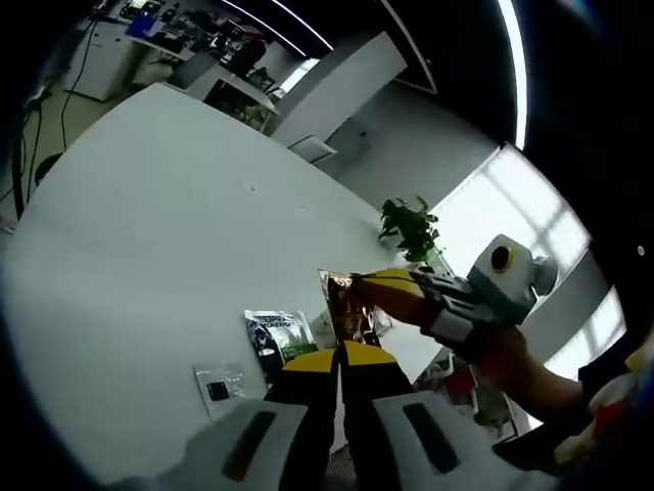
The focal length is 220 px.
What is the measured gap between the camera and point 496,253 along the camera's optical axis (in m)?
0.165

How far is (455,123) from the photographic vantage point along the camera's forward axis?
7.964 feet

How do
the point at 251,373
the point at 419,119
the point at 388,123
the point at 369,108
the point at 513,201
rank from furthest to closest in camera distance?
the point at 369,108
the point at 388,123
the point at 419,119
the point at 513,201
the point at 251,373

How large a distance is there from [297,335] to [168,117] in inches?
27.64

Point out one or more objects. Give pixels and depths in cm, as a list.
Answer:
- shiny brown packet (346, 307): 15.4 cm
- white table (153, 225): 24.6 cm

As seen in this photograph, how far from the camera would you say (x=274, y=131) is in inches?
98.77

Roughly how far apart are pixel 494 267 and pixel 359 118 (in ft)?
13.038

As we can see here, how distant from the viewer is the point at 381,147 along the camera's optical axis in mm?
3043

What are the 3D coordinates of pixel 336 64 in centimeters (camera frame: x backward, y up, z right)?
(-209.5, 234.3, 6.1)

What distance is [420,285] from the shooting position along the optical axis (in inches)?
6.28

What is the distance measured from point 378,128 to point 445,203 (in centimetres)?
168.7

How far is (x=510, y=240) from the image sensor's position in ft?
0.503

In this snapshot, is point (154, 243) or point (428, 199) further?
point (428, 199)

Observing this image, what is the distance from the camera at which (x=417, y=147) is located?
272.1 cm

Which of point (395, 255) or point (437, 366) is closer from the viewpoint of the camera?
point (395, 255)

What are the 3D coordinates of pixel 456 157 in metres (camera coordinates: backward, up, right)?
(-2.387, 1.179, 1.674)

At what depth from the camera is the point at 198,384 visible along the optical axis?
6.57 inches

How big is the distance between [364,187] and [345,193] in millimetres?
1852
